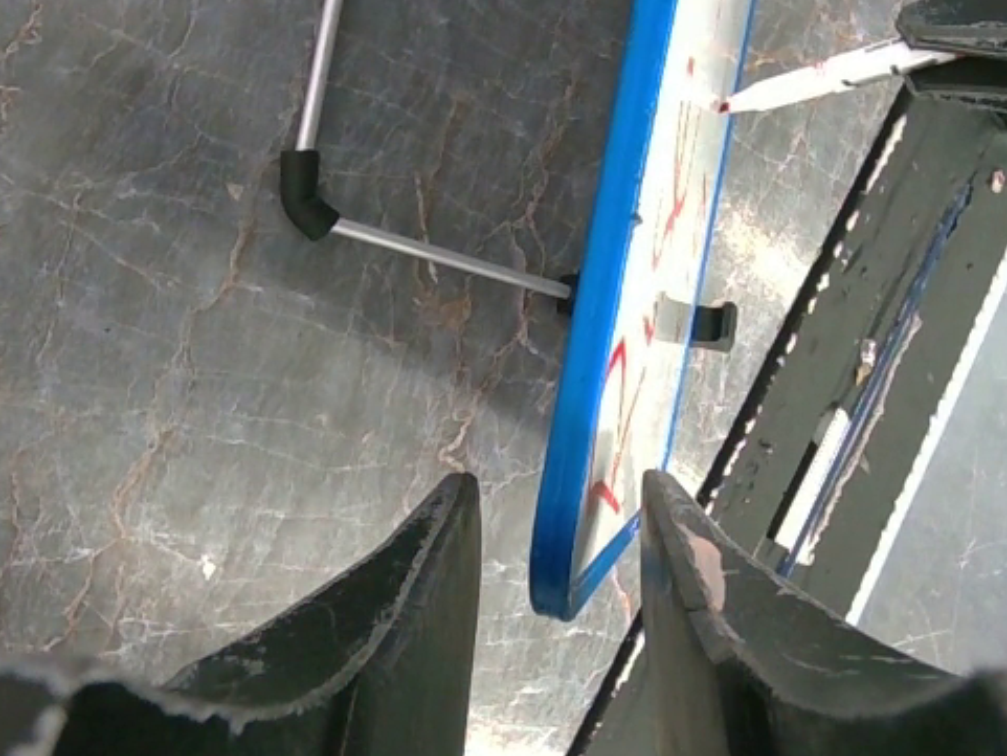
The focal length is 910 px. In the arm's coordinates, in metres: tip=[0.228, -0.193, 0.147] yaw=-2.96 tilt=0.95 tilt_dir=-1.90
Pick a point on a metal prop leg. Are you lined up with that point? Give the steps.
Metal prop leg: pixel (310, 210)
Where the gripper would land if lowered vertically: (557, 492)
Gap right in the image ≈ 0.005 m, ignoring height (the point only appears left of the landing spot because of the viewpoint)
Gap up in the image ≈ 0.057 m
Image right, in the arm's axes = (cos(yaw), sin(yaw)) = (cos(-2.96), sin(-2.96)) = (-0.984, -0.181)
Image up, in the arm's axes = (-sin(yaw), cos(yaw)) = (0.181, -0.984)
Move = gap right × image right + gap up × image up = 0.005 × (-0.984, -0.181) + 0.057 × (0.181, -0.984) = (0.005, -0.057) m
New position = tip + move = (0.228, -0.193) + (0.005, -0.057) = (0.233, -0.250) m
Distance to move = √(0.005² + (-0.057)²) = 0.057 m
Lined up (within 0.02 m)? 0.057 ≥ 0.02, so no
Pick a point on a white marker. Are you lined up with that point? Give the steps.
White marker: pixel (890, 57)
Where the gripper would land if lowered vertically: (557, 492)
Gap right in the image ≈ 0.130 m
Gap up in the image ≈ 0.096 m
Image right, in the arm's axes = (cos(yaw), sin(yaw)) = (cos(-2.96), sin(-2.96)) = (-0.984, -0.181)
Image up, in the arm's axes = (-sin(yaw), cos(yaw)) = (0.181, -0.984)
Move = gap right × image right + gap up × image up = 0.130 × (-0.984, -0.181) + 0.096 × (0.181, -0.984) = (-0.111, -0.118) m
New position = tip + move = (0.228, -0.193) + (-0.111, -0.118) = (0.117, -0.311) m
Distance to move = √((-0.111)² + (-0.118)²) = 0.162 m
Lined up (within 0.02 m)? 0.162 ≥ 0.02, so no
